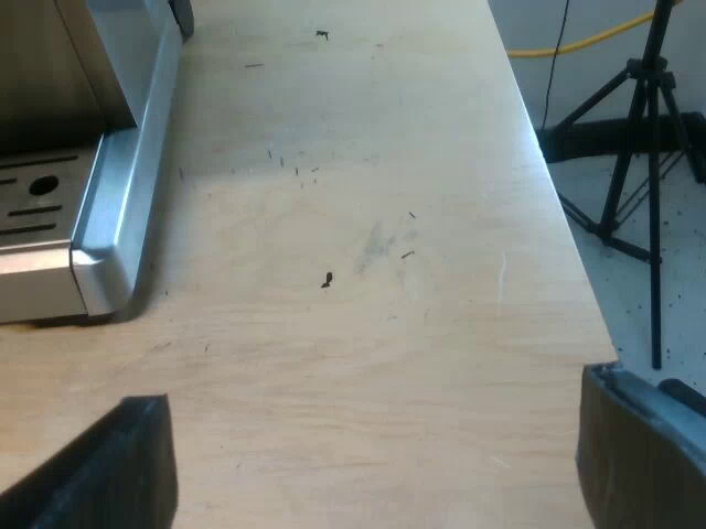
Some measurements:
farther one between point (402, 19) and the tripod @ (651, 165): the tripod @ (651, 165)
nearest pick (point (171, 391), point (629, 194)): point (171, 391)
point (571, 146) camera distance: 1.606 m
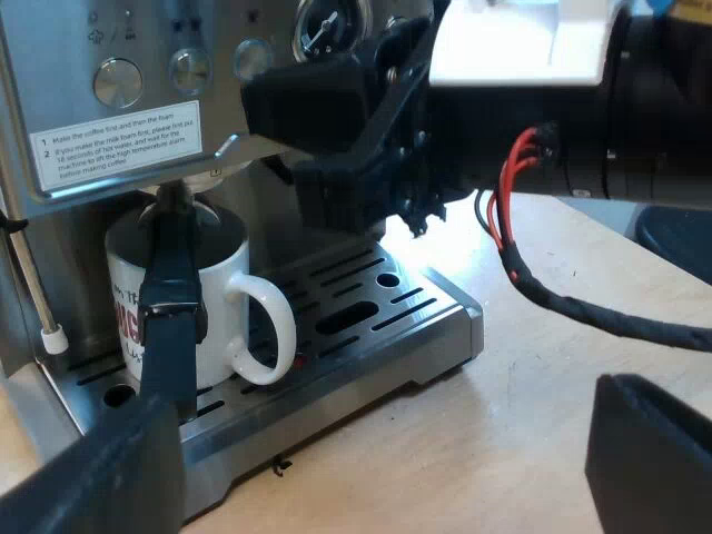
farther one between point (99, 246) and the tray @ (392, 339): the tray @ (392, 339)
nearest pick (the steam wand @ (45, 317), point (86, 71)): point (86, 71)
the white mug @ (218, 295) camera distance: 0.386 m
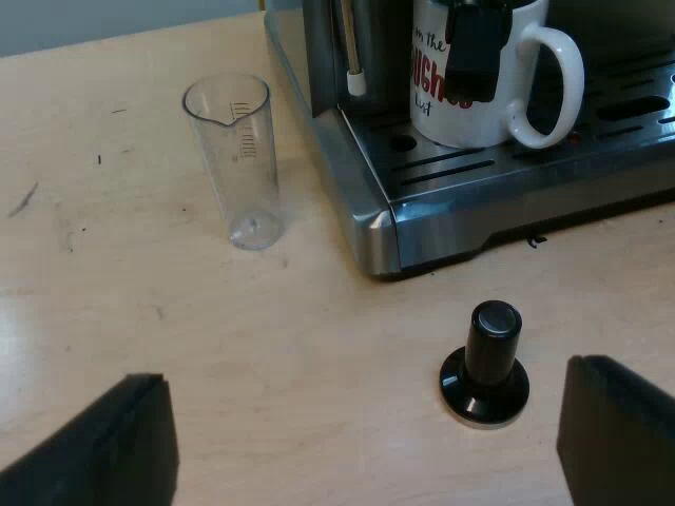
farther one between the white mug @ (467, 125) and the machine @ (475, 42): the white mug
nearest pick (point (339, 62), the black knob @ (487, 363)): the black knob @ (487, 363)
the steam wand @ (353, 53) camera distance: 0.417 m
